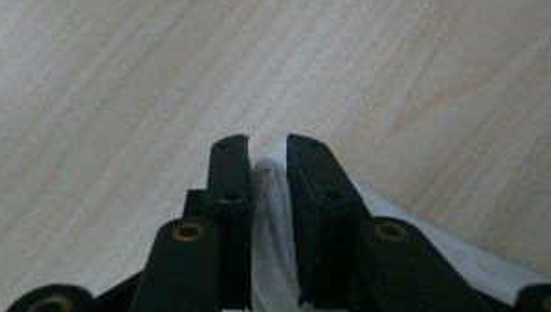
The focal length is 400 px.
Point column 2, row 125 lies at roughly 16.1 centimetres from the camera.
Looking through the camera, point column 59, row 278 is about 14.5 centimetres away.
In this photo, of point column 247, row 6 and point column 491, row 211, the more distant one is point column 247, row 6.
